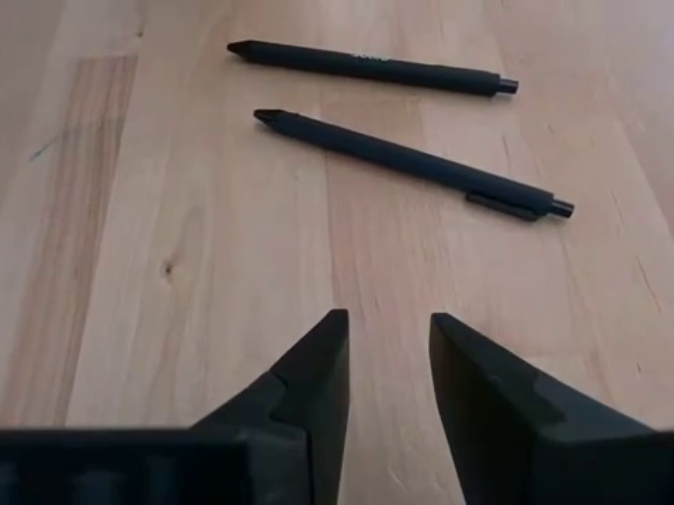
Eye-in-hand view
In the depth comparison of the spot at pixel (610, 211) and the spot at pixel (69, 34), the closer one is the spot at pixel (610, 211).
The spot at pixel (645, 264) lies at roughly 0.176 m from the camera.
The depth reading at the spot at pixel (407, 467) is 0.148 m.
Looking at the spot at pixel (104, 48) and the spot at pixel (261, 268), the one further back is the spot at pixel (104, 48).
